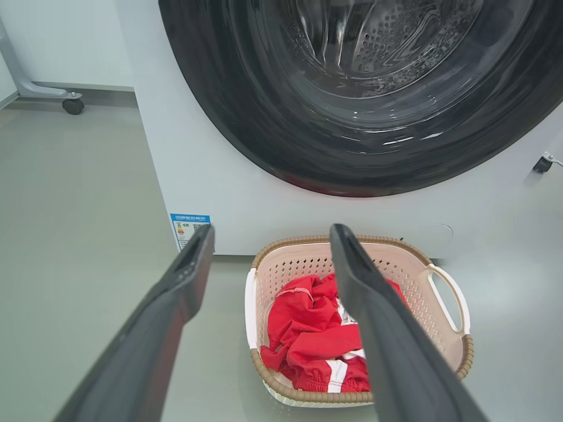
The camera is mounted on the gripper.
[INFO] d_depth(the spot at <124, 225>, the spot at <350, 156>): 25 cm
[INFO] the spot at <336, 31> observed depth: 35 cm
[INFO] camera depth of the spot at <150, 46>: 32 cm
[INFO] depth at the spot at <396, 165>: 42 cm
